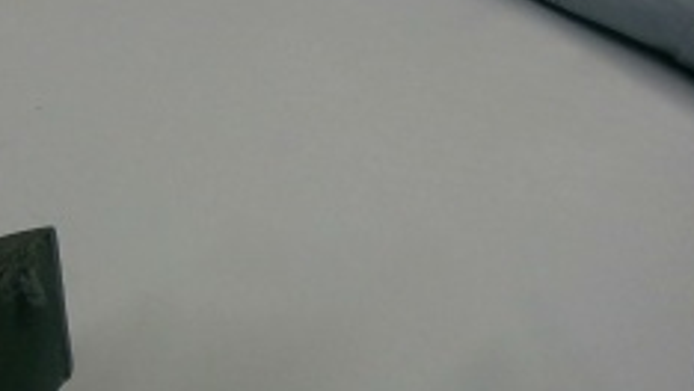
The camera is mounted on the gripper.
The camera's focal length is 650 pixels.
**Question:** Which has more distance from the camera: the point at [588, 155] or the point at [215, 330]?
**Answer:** point at [588, 155]

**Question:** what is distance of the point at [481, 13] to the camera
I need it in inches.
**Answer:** 11.7

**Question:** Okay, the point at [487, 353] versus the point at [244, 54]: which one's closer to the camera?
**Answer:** point at [487, 353]

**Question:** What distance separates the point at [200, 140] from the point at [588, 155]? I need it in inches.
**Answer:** 5.3

